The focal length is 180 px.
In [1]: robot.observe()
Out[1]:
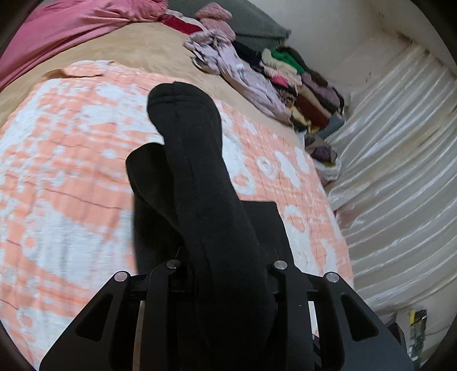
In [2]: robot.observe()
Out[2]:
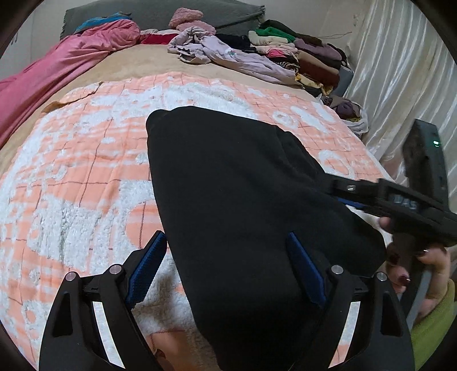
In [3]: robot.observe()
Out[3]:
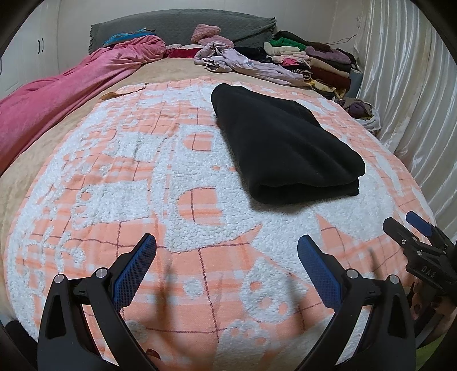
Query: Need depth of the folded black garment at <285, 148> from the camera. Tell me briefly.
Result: I'd say 0.18 m.
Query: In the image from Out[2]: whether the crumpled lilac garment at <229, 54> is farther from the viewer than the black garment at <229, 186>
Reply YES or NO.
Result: YES.
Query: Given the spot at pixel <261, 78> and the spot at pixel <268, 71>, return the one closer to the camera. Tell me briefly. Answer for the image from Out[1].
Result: It looks like the spot at pixel <261, 78> is nearer.
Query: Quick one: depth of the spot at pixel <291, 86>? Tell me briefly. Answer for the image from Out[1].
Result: About 1.33 m from the camera.
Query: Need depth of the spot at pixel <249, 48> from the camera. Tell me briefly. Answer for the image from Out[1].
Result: Roughly 1.30 m.
